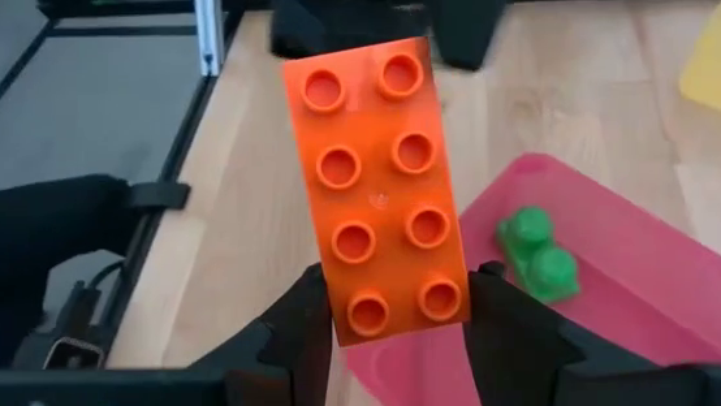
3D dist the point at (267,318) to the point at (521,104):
36.4 centimetres
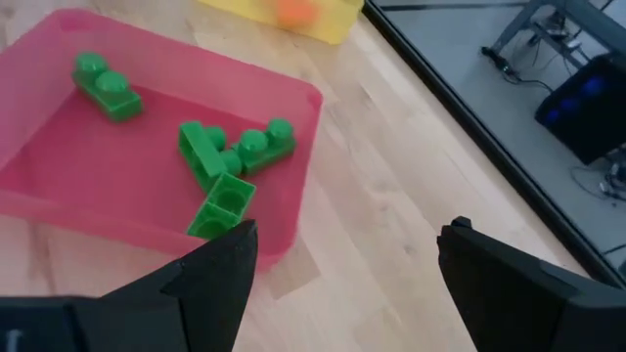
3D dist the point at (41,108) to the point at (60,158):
5.3 centimetres
